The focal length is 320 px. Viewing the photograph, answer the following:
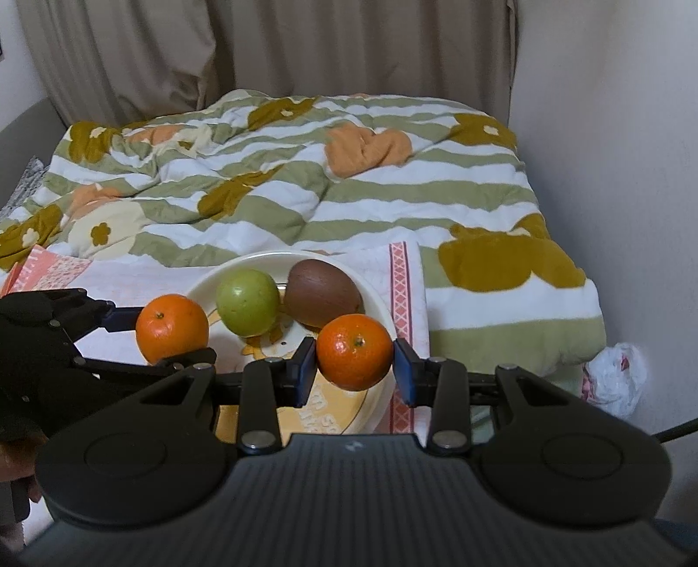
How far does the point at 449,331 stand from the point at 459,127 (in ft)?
2.208

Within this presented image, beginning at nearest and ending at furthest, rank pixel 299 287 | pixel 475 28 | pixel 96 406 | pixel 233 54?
1. pixel 96 406
2. pixel 299 287
3. pixel 475 28
4. pixel 233 54

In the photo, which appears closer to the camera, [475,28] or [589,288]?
[589,288]

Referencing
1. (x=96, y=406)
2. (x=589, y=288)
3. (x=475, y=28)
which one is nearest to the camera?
(x=96, y=406)

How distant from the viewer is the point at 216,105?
3.523ft

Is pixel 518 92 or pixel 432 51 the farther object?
pixel 432 51

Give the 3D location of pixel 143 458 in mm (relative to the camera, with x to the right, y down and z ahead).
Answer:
(-39, 35, 43)

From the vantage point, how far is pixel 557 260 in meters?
0.397

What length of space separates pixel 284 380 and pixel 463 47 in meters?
1.330

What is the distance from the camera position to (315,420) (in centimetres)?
21.9

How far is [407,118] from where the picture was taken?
900 mm

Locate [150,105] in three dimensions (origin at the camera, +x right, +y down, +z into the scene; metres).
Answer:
(-0.872, -0.705, 1.079)

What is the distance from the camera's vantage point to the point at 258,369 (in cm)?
9.3

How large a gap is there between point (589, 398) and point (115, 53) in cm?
189.0

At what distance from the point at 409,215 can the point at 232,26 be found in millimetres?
1039

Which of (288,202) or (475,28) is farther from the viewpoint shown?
(475,28)

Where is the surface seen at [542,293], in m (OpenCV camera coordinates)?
(0.250, 0.033, 0.375)

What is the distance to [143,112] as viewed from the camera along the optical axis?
109.6 cm

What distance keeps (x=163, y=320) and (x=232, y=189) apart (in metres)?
0.556

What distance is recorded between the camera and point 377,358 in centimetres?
12.6

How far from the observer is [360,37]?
3.249 feet

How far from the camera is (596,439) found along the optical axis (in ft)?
0.150

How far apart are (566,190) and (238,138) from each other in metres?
0.984
